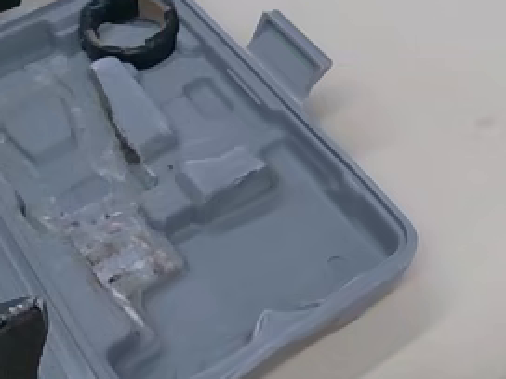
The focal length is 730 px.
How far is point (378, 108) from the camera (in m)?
0.31
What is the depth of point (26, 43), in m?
0.33
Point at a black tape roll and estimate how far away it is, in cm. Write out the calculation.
Position in the image: (121, 6)
Edge pixels: (80, 29), (177, 29)
Apparent size = 177 − 80 = 97 px
Real size ≈ 4.3 cm
Depth = focal length × real size / apparent size = 730 × 4.3 / 97 = 32.4 cm
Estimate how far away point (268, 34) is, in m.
0.29
